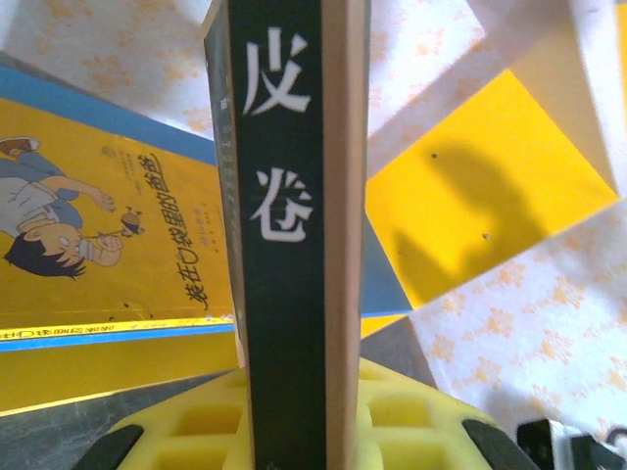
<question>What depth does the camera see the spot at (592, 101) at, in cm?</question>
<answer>I'd say 18.6 cm.</answer>
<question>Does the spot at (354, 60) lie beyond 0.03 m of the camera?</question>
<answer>Yes.</answer>
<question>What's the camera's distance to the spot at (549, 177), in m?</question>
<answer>That's 0.418 m.</answer>
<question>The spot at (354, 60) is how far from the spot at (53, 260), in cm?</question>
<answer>~21.6 cm</answer>
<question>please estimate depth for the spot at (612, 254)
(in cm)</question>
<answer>Approximately 61.8 cm.</answer>
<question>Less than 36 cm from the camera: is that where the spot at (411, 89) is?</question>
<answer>No.</answer>
